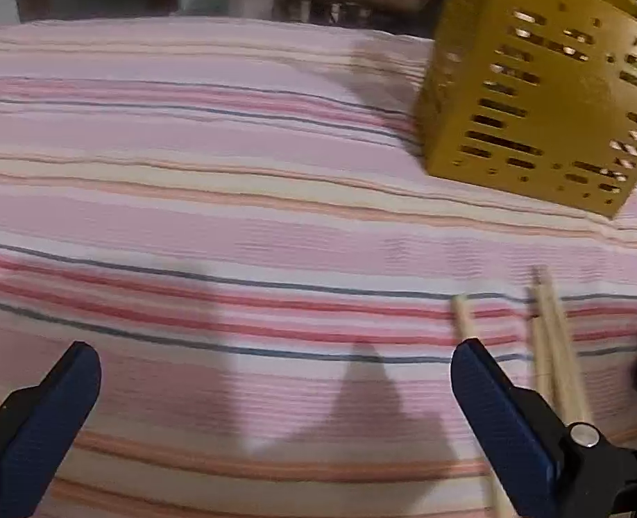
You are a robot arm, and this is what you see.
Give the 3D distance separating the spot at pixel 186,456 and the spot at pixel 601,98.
The distance separating the spot at pixel 186,456 and the spot at pixel 601,98 is roughly 25.4 cm.
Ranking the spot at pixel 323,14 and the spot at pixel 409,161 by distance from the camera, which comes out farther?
Between the spot at pixel 409,161 and the spot at pixel 323,14, the one that lies farther from the camera is the spot at pixel 323,14.
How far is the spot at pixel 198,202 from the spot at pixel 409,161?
The 3D distance between the spot at pixel 198,202 and the spot at pixel 409,161 comes to 12.1 cm.
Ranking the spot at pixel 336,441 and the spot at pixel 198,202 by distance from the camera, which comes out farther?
Between the spot at pixel 336,441 and the spot at pixel 198,202, the greater distance from the camera belongs to the spot at pixel 198,202.
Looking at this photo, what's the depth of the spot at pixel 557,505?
The spot at pixel 557,505 appears at a camera distance of 5.9 cm.
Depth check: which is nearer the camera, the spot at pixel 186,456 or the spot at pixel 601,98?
For the spot at pixel 186,456 versus the spot at pixel 601,98, closer to the camera is the spot at pixel 186,456.
